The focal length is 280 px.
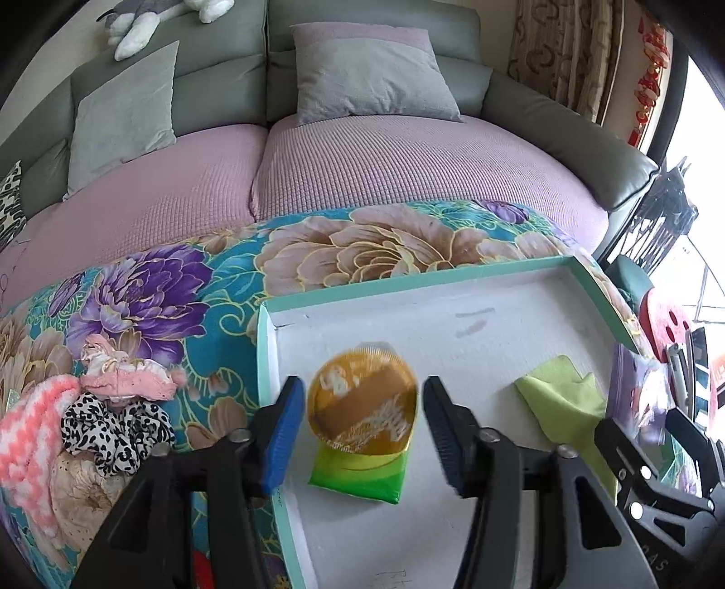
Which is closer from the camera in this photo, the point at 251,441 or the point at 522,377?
the point at 251,441

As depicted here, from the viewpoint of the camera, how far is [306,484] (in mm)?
139

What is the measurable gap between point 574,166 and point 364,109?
22.12 inches

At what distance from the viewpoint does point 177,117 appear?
19.64 inches

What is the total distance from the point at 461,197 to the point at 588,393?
0.301m

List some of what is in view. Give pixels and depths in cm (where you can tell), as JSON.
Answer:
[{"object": "leopard scrunchie", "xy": [113, 431]}, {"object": "green tissue pack", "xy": [357, 475], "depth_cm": 12.3}, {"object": "green cloth", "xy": [562, 399], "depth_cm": 14.0}, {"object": "round orange packet", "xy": [362, 403], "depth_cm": 12.4}, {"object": "pink-white knit", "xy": [26, 444]}]

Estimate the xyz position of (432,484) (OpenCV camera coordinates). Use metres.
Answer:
(0.042, 0.103, 0.139)

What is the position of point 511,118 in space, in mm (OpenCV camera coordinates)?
(485, -626, 637)

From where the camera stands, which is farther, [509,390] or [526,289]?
[526,289]

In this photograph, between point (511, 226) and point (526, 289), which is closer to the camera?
point (526, 289)

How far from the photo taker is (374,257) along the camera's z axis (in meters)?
0.250

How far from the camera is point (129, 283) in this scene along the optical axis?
8.78 inches

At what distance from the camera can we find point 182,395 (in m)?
0.166

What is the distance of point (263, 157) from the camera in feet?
1.590

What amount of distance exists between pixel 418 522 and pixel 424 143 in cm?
53.4

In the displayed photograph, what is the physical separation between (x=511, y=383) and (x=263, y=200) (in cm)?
37.9

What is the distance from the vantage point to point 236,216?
341 millimetres

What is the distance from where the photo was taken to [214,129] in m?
0.554
